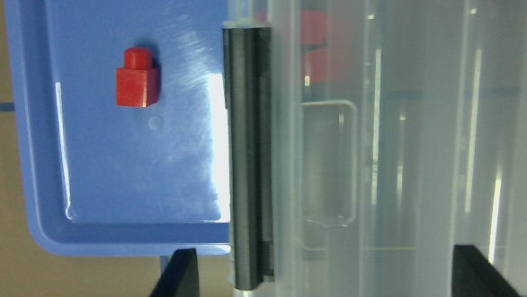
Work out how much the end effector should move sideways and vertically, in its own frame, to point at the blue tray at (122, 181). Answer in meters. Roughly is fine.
It's 0.20 m left and 0.06 m down.
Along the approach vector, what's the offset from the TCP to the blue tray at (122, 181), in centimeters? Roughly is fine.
29 cm or so.
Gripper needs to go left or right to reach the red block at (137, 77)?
That's left.
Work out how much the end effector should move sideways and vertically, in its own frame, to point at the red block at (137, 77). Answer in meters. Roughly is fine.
Move the gripper 0.16 m left and 0.06 m up.
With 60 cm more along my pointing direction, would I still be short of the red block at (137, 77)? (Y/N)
N.
